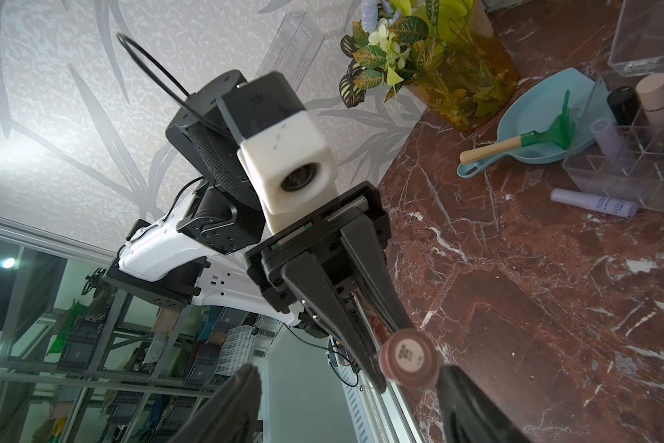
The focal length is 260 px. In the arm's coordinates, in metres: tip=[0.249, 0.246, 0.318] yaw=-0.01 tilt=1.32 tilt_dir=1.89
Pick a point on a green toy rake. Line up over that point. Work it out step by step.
Green toy rake: pixel (545, 136)
Spot straight below the gripper: (611, 428)
Offset right in the picture ≈ 0.096 m (measured parallel to the ground, though from here the point appears left of the landing spot)
Offset up in the picture ≈ 0.322 m
Picture right, in the arm's axes = (cos(yaw), sin(yaw)) = (cos(-0.01), sin(-0.01)) = (1.000, -0.010)
Picture up, in the arm's axes = (-sin(yaw), cos(yaw)) = (0.010, 1.000)
Move = offset right · picture right + offset up · picture up = 0.096 · (1.000, -0.010) + 0.322 · (0.010, 1.000) = (0.099, 0.321) m
Target = tip + move = (0.249, 0.246) + (0.099, 0.321) = (0.348, 0.567) m
Length of the move = √(0.099² + 0.321²) = 0.336 m
Lined up before moving (within 0.02 m)? 0.336 ≥ 0.02, so no
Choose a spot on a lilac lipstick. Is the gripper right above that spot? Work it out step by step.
Lilac lipstick: pixel (594, 203)
Spot straight below the gripper: (611, 428)
Offset right in the picture ≈ 0.092 m (measured parallel to the ground, though from here the point appears left of the landing spot)
Offset up in the picture ≈ 0.195 m
Picture right, in the arm's axes = (cos(yaw), sin(yaw)) = (cos(-0.01), sin(-0.01)) = (1.000, -0.010)
Picture up, in the arm's axes = (-sin(yaw), cos(yaw)) = (0.010, 1.000)
Move = offset right · picture right + offset up · picture up = 0.092 · (1.000, -0.010) + 0.195 · (0.010, 1.000) = (0.094, 0.194) m
Target = tip + move = (0.249, 0.246) + (0.094, 0.194) = (0.343, 0.440) m
Length of the move = √(0.094² + 0.194²) = 0.216 m
Lined up (within 0.02 m)? 0.216 ≥ 0.02, so no
